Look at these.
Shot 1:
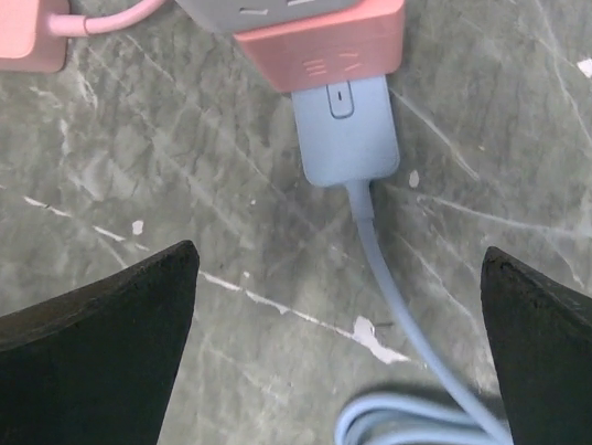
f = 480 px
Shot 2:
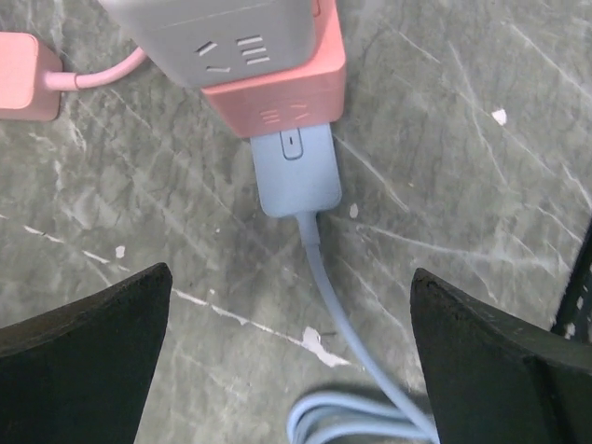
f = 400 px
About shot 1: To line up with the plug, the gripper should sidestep left.
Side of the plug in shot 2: left.
